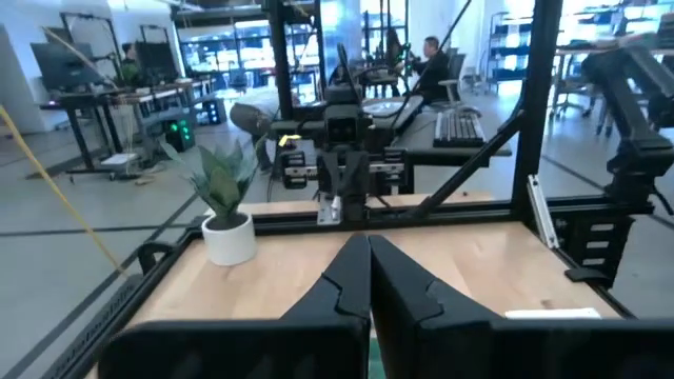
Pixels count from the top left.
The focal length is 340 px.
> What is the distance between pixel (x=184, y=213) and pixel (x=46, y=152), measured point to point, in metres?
About 3.474 m.
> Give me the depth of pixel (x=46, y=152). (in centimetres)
I'd estimate 482.7 cm.
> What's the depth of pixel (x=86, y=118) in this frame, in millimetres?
It's about 4308 mm away.
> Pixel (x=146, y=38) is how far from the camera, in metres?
Somewhere near 4.684 m.
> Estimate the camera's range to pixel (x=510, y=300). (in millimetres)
Its depth is about 510 mm.
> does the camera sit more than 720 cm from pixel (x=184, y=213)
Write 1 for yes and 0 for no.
0
